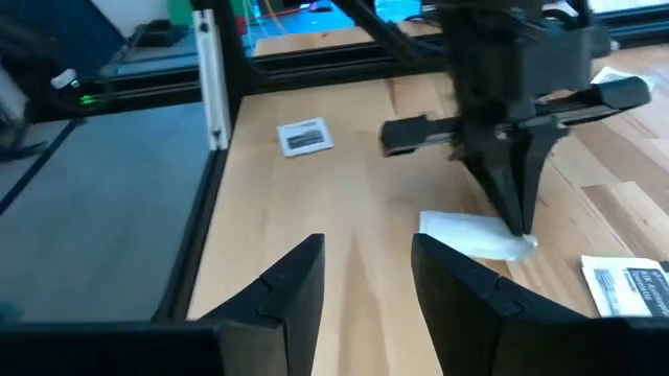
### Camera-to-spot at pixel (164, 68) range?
It's 463 millimeters away.

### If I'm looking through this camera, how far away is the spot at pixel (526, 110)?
Its depth is about 217 millimeters.

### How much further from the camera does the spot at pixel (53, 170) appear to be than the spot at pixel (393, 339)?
I'd say 1433 millimeters.

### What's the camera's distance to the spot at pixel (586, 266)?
That's 228 millimeters.

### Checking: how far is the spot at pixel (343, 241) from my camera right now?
263 millimeters, roughly.

